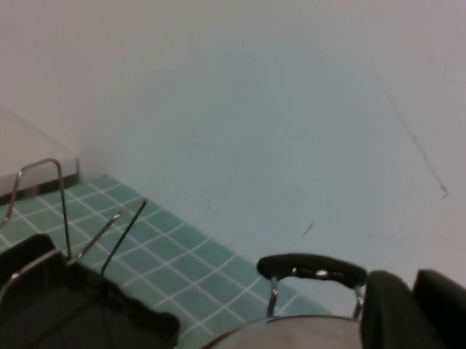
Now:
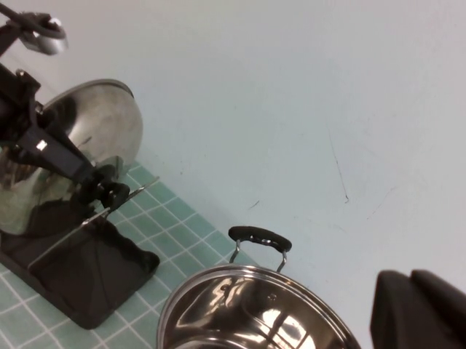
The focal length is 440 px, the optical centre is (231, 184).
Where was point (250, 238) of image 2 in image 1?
[293, 271]
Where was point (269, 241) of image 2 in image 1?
[326, 273]
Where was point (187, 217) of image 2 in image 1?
[224, 262]
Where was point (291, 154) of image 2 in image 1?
[343, 143]
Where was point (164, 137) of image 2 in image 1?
[182, 165]
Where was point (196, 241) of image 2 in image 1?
[238, 293]
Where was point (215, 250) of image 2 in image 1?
[266, 302]
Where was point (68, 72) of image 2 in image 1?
[73, 118]
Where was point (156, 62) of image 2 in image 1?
[154, 75]
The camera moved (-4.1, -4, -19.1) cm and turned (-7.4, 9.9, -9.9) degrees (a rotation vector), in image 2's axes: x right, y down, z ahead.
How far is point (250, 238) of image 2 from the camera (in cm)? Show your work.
Match in image 1: (293, 271)
Lens distortion: small
Corrected for the turn = (293, 271) rotated by (7.4, -9.9, 9.9) degrees = (206, 215)
Parallax in x = 206 − 250 = -44 px
Pixels from centre = 206 − 231 = -25 px
Depth = (focal length × move right − pixels from centre × move ahead) / parallax = (440 × (-4.1) − (-25) × (-19.1)) / (-44) = (-1804 − 477.5) / (-44) = -2281.5 / (-44) = 51.9 cm
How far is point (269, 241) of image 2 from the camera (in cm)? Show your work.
Match in image 1: (326, 273)
Lens distortion: small
Corrected for the turn = (326, 273) rotated by (7.4, -9.9, 9.9) degrees = (237, 222)
Parallax in x = 237 − 269 = -32 px
Pixels from centre = 237 − 231 = 6 px
Depth = (focal length × move right − pixels from centre × move ahead) / parallax = (440 × (-4.1) − 6 × (-19.1)) / (-32) = (-1804 − (-114.6)) / (-32) = -1689.4 / (-32) = 52.8 cm
